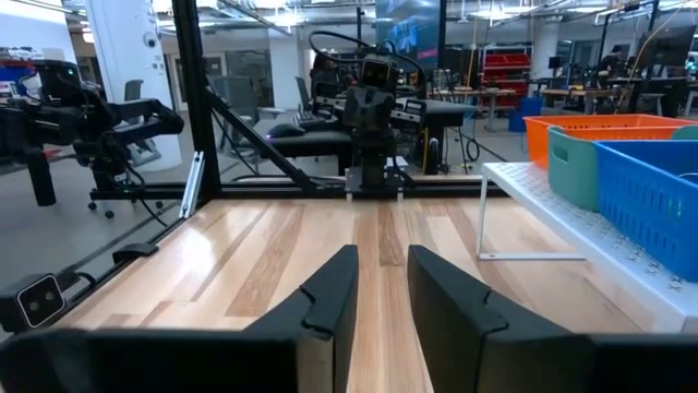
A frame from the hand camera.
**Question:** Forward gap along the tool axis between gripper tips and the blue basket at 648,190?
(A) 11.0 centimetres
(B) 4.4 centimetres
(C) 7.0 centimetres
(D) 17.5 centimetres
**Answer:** (A)

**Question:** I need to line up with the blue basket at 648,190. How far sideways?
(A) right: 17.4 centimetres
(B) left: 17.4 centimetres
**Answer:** (A)

